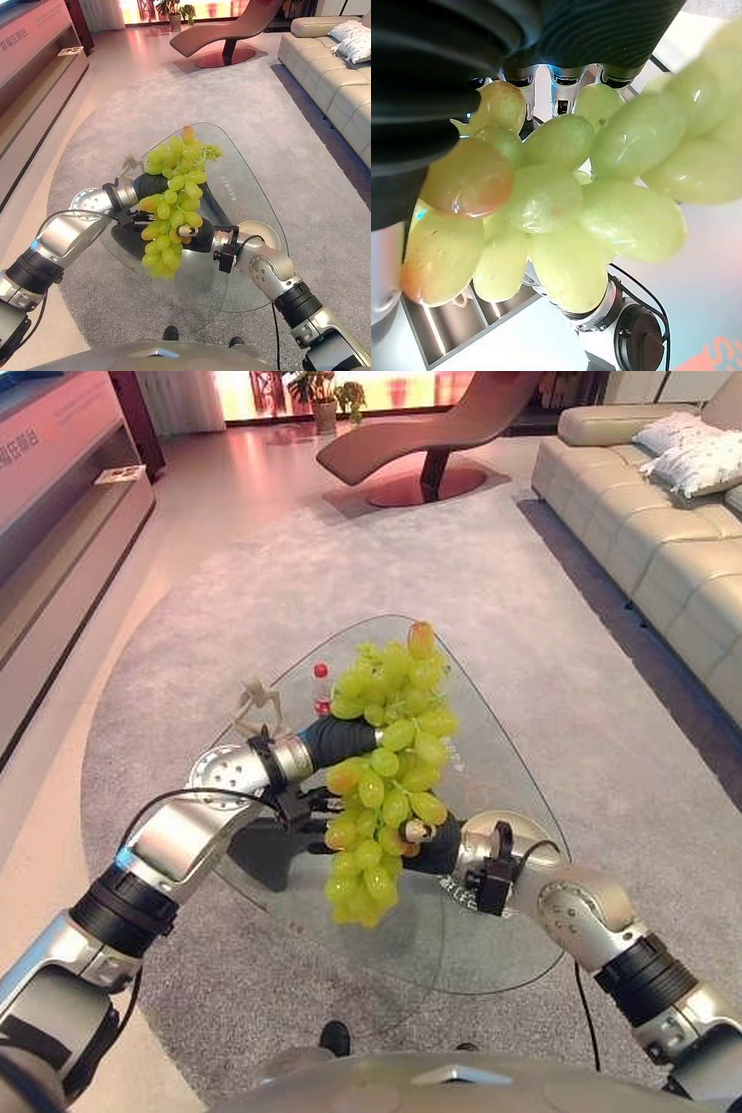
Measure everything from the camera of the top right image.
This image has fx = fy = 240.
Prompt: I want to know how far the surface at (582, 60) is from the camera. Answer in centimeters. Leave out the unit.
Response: 9.6

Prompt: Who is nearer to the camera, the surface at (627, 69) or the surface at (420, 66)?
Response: surface at (420, 66)

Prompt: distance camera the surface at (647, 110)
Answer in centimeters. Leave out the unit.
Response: 8.7

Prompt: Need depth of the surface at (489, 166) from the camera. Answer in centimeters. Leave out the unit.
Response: 8.3

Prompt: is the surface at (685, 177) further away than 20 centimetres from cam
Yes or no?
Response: No

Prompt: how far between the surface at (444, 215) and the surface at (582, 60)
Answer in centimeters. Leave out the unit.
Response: 7.6

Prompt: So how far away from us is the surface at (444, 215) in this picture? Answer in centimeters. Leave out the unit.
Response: 8.1

